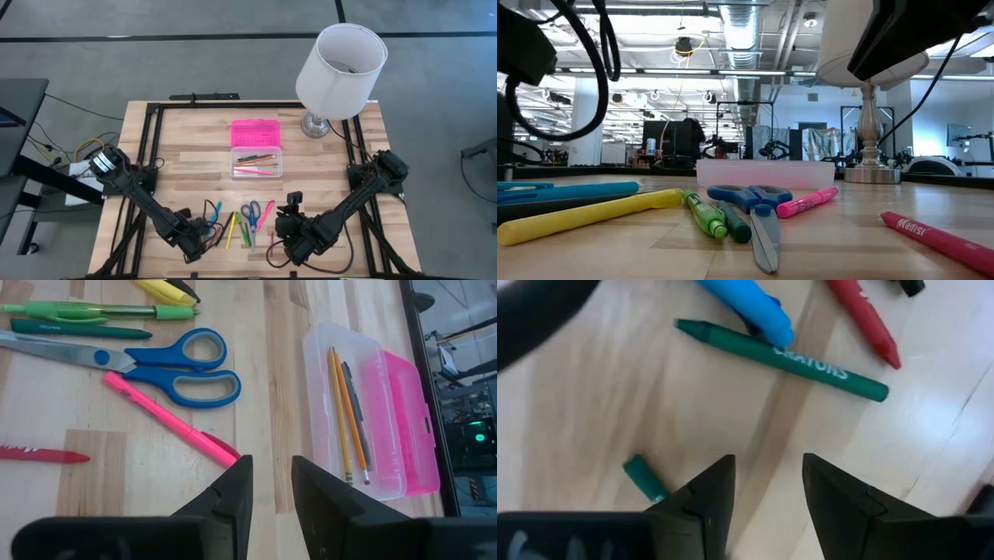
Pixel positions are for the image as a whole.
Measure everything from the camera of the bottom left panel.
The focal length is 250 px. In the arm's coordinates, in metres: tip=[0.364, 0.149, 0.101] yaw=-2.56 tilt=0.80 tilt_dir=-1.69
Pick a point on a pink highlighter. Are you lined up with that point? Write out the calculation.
Pink highlighter: pixel (172, 424)
Going straight down, the gripper lands at: (181, 470)
Offset right in the image ~ -0.012 m
Offset up in the image ~ 0.036 m
Image right, in the arm's axes = (cos(yaw), sin(yaw)) = (cos(-2.56), sin(-2.56)) = (-0.836, -0.549)
Image up, in the arm's axes = (-sin(yaw), cos(yaw)) = (0.549, -0.836)
Move = offset right * image right + offset up * image up = -0.012 * (-0.836, -0.549) + 0.036 * (0.549, -0.836) = (0.030, -0.024) m
Target = tip + move = (0.364, 0.149) + (0.030, -0.024) = (0.394, 0.125) m
Distance to move = sqrt(0.030**2 + (-0.024)**2) = 0.038 m
Lined up (within 0.02 m)? 0.038 >= 0.02, so no
